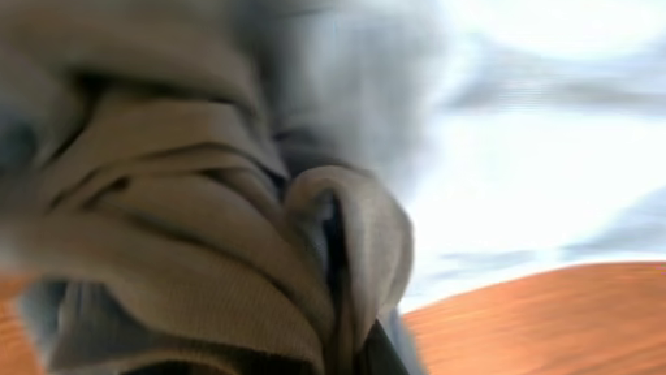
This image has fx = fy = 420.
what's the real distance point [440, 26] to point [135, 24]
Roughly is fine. 0.11 metres
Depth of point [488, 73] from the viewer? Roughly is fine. 0.15 metres
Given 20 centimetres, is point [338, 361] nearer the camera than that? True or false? true
